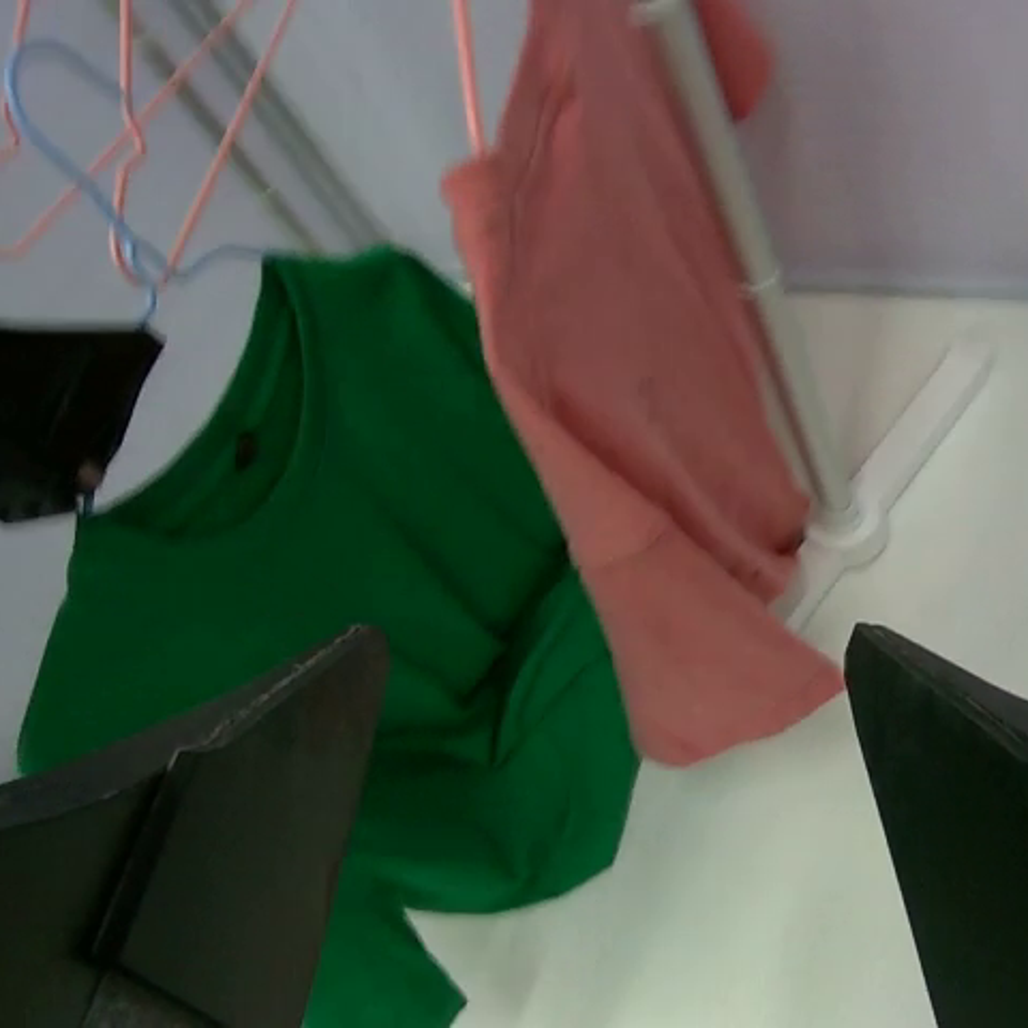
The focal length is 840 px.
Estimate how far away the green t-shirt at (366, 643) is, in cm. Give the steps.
Actual size ≈ 35.4 cm
Opposite edges: (169, 469), (611, 859)
Size in the image = √((611 - 169)² + (859 - 469)²) = 589 px
Distance = focal length · actual size / size in the image = 840 · 35.4 / 589 = 50.5 cm
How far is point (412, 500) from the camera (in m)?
0.531
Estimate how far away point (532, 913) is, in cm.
54.9
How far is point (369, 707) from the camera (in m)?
0.138
